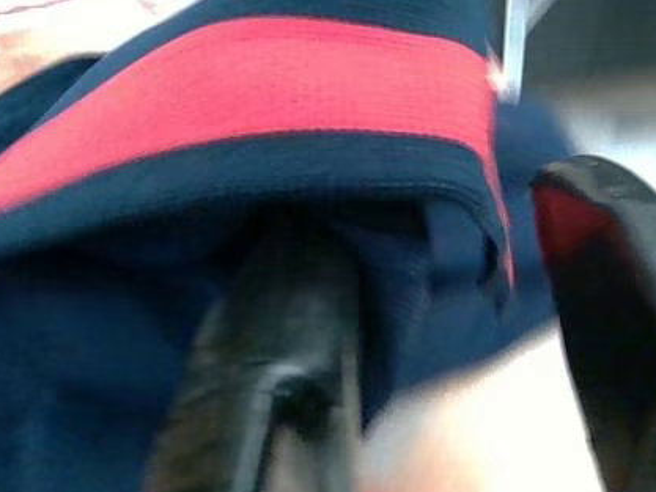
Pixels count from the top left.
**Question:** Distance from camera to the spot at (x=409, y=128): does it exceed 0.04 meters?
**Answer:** yes

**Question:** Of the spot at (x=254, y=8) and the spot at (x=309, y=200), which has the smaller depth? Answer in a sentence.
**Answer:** In the depth comparison of the spot at (x=254, y=8) and the spot at (x=309, y=200), the closer one is the spot at (x=309, y=200).

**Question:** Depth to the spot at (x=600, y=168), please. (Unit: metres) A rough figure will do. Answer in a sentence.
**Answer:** The picture puts the spot at (x=600, y=168) at a depth of 0.08 meters.

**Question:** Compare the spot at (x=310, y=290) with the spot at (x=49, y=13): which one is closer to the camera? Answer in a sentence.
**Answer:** From the camera's viewpoint, the closer of the spot at (x=310, y=290) and the spot at (x=49, y=13) is the spot at (x=310, y=290).

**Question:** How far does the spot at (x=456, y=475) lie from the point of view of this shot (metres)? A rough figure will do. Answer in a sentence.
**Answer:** In camera coordinates, the spot at (x=456, y=475) has a depth of 0.18 meters.

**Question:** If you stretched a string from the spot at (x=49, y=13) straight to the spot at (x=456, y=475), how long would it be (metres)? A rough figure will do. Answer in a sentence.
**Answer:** The estimated distance from the spot at (x=456, y=475) to the spot at (x=49, y=13) is 0.50 meters.

